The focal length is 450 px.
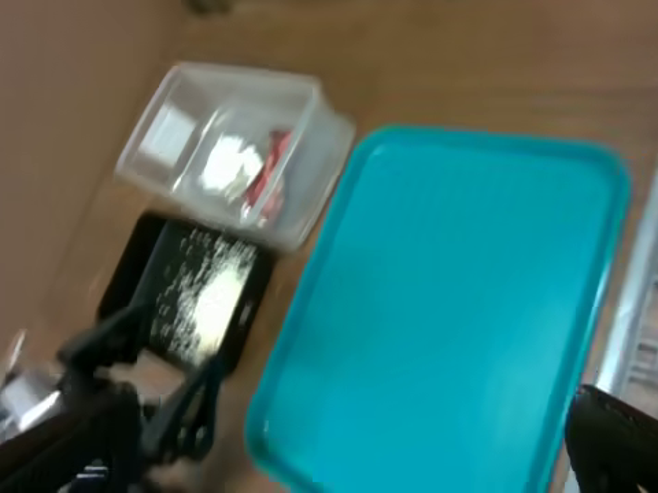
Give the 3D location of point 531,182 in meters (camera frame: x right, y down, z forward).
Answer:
(0.202, -0.063, 0.431)

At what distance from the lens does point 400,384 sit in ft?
1.43

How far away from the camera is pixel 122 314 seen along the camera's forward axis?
400 mm

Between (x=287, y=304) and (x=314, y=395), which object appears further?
(x=287, y=304)

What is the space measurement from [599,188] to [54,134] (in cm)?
88.3

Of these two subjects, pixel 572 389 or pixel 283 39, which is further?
pixel 283 39

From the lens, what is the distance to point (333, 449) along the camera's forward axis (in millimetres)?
451

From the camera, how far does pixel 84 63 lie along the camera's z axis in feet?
2.78

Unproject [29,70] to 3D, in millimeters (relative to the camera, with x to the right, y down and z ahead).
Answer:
(-516, -305, 789)

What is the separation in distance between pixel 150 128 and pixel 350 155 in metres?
0.33

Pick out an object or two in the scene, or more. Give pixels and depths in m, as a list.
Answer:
- teal tray (451,286): 0.441 m

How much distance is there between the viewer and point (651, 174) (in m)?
0.38

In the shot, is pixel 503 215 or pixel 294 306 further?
pixel 294 306

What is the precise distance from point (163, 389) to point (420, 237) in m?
0.40

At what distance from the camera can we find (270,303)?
0.56 m

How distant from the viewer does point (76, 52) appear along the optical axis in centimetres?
83.6

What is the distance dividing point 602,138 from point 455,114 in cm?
16.0

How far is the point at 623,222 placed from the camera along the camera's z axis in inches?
14.61
